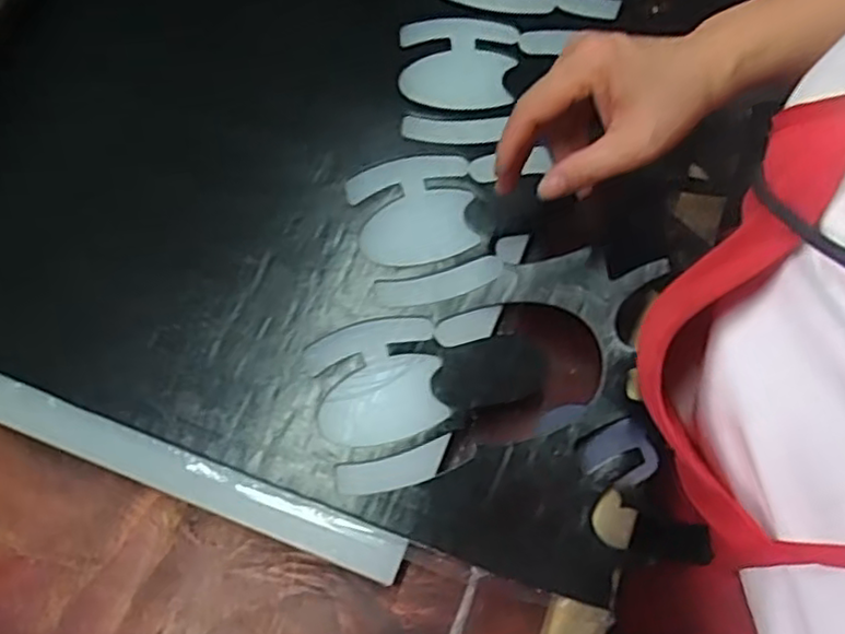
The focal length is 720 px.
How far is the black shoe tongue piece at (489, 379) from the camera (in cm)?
46.8
